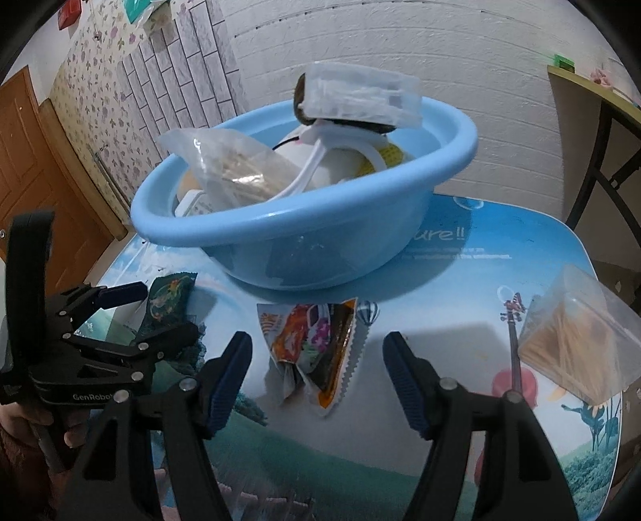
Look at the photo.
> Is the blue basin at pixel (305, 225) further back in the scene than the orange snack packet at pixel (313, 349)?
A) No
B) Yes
A
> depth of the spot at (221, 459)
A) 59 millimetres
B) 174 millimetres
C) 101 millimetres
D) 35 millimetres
C
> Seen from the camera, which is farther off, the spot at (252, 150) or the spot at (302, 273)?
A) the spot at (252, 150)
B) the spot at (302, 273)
B
